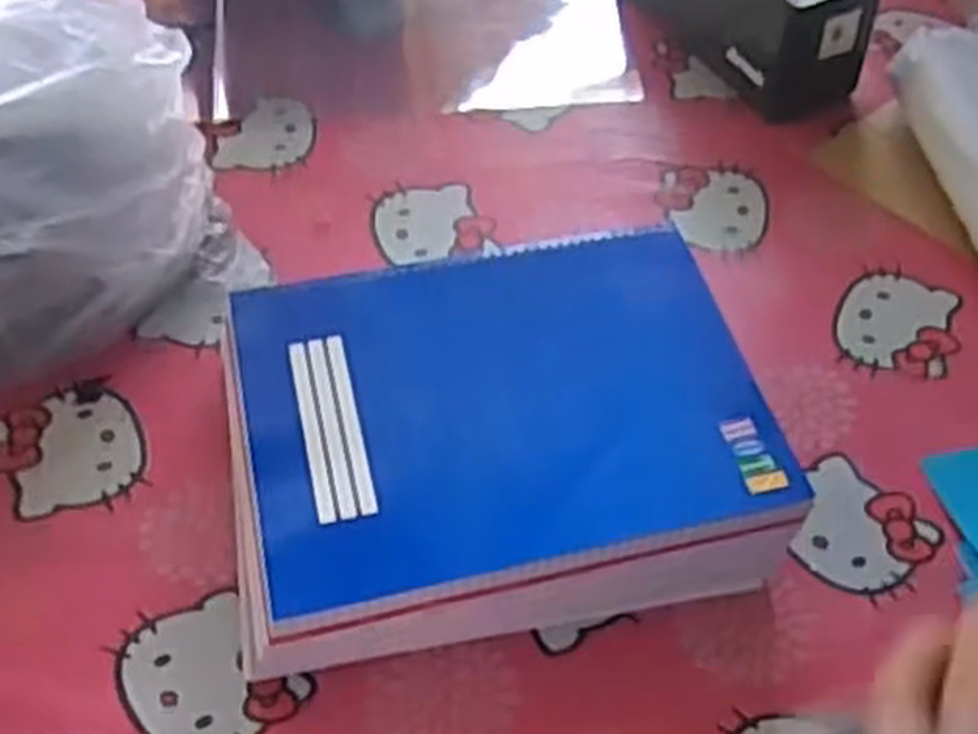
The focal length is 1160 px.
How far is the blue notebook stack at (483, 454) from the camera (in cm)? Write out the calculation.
Endpoints: (238, 585), (811, 487)
Actual size: about 29.5 cm
Apparent size = sqrt((811 - 238)^2 + (585 - 487)^2) = 581 px
Depth = focal length * actual size / apparent size = 1160 * 29.5 / 581 = 58.9 cm
